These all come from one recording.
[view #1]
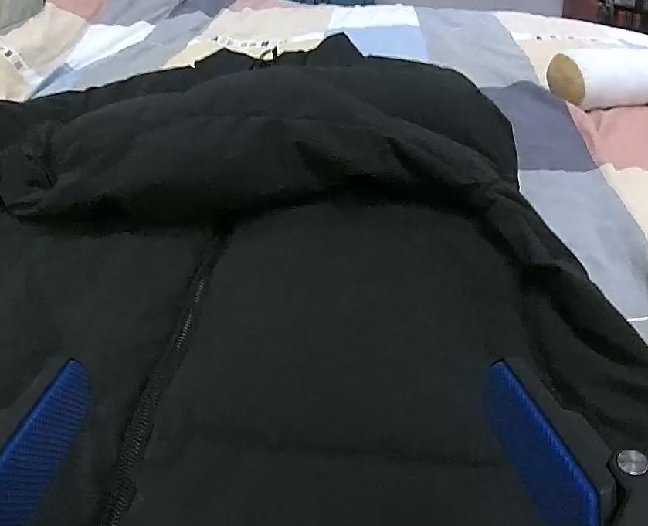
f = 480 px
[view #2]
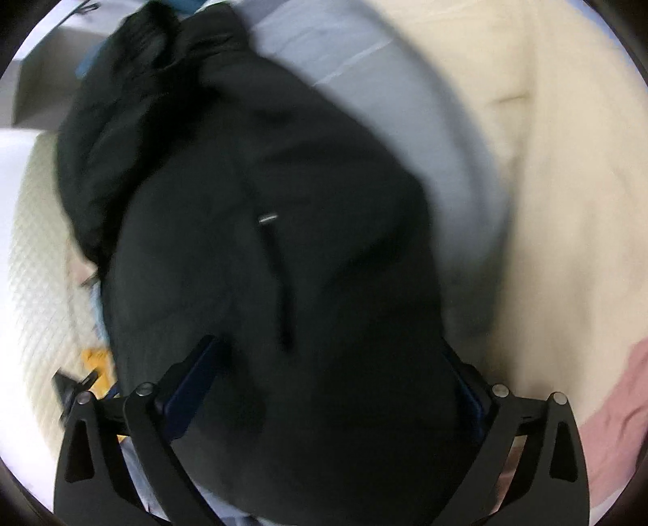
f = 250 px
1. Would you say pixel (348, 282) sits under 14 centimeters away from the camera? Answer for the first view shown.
No
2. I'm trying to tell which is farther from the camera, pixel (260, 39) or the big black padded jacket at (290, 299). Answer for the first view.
pixel (260, 39)
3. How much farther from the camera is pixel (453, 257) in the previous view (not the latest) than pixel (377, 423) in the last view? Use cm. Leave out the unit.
22.0
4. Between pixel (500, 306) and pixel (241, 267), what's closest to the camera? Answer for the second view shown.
pixel (500, 306)
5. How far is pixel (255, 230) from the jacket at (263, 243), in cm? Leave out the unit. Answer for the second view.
0.8
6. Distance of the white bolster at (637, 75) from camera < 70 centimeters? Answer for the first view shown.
Yes
